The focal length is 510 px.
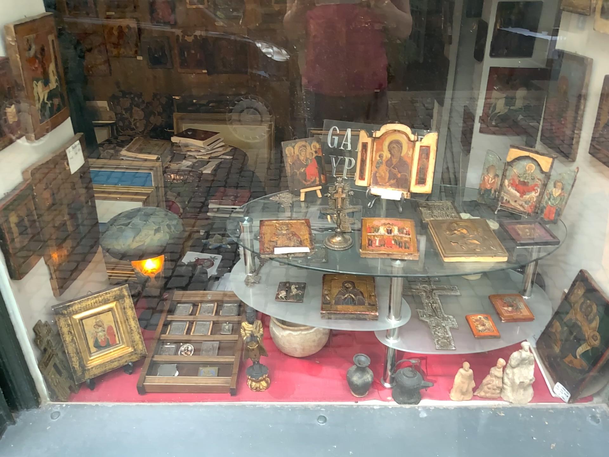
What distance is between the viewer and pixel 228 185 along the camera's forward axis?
1025mm

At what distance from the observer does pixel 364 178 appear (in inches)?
40.0

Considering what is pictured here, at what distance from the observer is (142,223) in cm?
145

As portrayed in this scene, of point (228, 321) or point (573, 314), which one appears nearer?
point (573, 314)

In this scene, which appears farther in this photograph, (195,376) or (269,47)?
(195,376)

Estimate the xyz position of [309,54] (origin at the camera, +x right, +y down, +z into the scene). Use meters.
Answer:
(0.02, -0.31, 0.89)

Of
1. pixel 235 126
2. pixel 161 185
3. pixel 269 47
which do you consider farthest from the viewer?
pixel 161 185

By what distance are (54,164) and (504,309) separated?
123 cm

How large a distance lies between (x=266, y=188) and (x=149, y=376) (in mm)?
716

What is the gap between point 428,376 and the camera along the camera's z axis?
4.57 ft

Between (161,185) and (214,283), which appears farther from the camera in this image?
(214,283)

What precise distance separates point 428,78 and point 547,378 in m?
0.90

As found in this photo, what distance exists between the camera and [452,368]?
4.65 ft

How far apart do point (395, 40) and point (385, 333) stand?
75 cm

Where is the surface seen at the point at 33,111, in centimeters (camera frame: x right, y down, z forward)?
(-59, -26, 113)

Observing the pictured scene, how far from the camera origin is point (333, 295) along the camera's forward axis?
1.37m

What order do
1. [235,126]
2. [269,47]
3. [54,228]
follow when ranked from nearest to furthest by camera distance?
[269,47] → [235,126] → [54,228]

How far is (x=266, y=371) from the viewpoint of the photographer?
1419mm

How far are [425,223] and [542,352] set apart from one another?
0.56 metres

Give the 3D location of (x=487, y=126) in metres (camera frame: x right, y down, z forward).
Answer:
(0.36, -0.20, 0.97)

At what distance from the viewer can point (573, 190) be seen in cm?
139

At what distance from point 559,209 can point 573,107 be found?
1.60ft

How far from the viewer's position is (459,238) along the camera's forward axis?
1208mm
